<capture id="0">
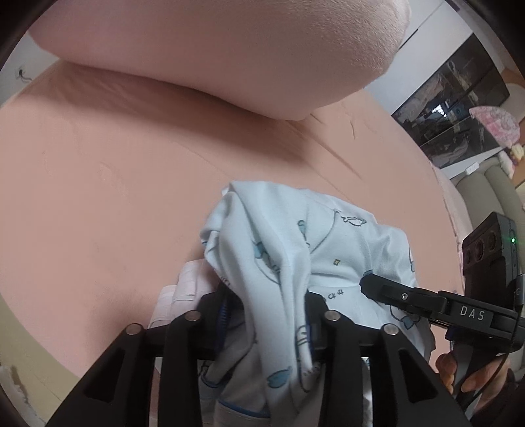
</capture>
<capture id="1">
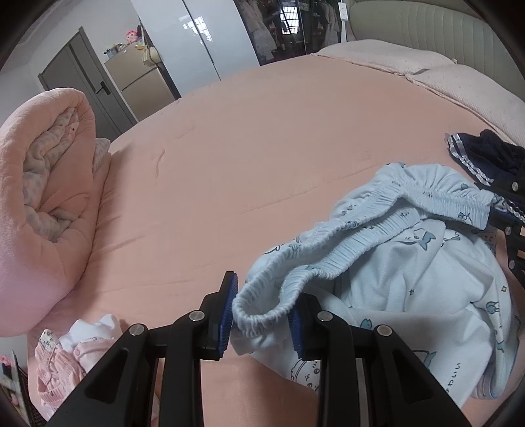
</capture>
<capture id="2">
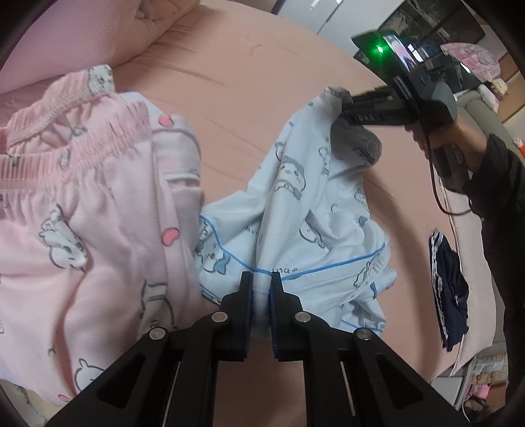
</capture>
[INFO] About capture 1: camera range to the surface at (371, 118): 11.4 inches
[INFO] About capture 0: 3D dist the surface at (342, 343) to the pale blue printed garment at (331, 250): 2.8 inches
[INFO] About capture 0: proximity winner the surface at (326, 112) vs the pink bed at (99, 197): The pink bed at (99, 197)
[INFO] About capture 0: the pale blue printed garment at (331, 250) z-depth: 4.9 inches
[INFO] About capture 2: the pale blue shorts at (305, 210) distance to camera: 6.6 inches
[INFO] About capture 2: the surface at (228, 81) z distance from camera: 9.3 inches
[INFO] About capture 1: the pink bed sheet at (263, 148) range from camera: 12.3 inches
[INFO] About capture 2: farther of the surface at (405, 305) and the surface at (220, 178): The surface at (405, 305)
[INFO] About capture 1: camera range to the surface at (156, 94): 54.3 inches
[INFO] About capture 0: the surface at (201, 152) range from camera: 8.7 inches
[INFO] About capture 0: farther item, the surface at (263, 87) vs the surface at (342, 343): The surface at (263, 87)
